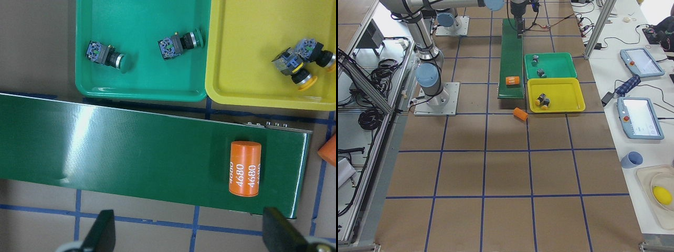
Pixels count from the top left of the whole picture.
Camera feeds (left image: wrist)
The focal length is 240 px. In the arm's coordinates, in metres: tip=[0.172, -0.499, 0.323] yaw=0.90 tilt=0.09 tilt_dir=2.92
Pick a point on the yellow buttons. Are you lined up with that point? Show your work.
Yellow buttons: pixel (299, 59)
Where the gripper would land: (182, 155)
Offset right in the image ~ 0.209 m
Offset up in the image ~ 0.160 m
Image right, in the arm's axes = (cos(yaw), sin(yaw)) = (cos(0.90), sin(0.90)) = (0.622, 0.783)
Image up, in the arm's axes = (-sin(yaw), cos(yaw)) = (-0.783, 0.622)
Move = offset right * image right + offset up * image up = 0.209 * (0.622, 0.783) + 0.160 * (-0.783, 0.622) = (0.005, 0.263) m
Goal = tip + move = (0.172, -0.499) + (0.005, 0.263) = (0.177, -0.236) m
Distance to move = sqrt(0.005**2 + 0.263**2) = 0.263 m
Lined up (within 0.02 m)? 0.263 >= 0.02, so no
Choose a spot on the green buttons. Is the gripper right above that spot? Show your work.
Green buttons: pixel (105, 53)
Where the gripper would land: (182, 155)
Offset right in the image ~ -0.135 m
Offset up in the image ~ 0.184 m
Image right, in the arm's axes = (cos(yaw), sin(yaw)) = (cos(0.90), sin(0.90)) = (0.622, 0.783)
Image up, in the arm's axes = (-sin(yaw), cos(yaw)) = (-0.783, 0.622)
Move = offset right * image right + offset up * image up = -0.135 * (0.622, 0.783) + 0.184 * (-0.783, 0.622) = (-0.228, 0.009) m
Goal = tip + move = (0.172, -0.499) + (-0.228, 0.009) = (-0.056, -0.490) m
Distance to move = sqrt((-0.228)**2 + 0.009**2) = 0.228 m
Lined up (within 0.02 m)? 0.228 >= 0.02, so no
